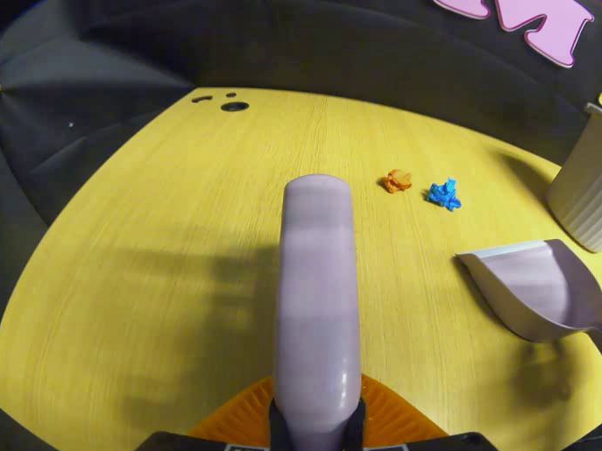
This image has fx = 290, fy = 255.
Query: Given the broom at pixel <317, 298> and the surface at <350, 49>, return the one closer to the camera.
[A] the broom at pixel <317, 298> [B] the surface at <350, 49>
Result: A
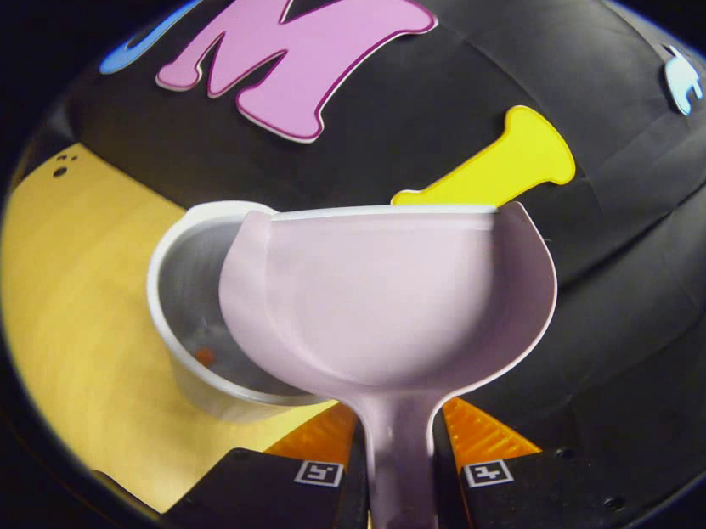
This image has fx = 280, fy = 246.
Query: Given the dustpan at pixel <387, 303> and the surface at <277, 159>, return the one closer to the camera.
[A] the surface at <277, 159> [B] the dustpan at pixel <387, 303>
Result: B
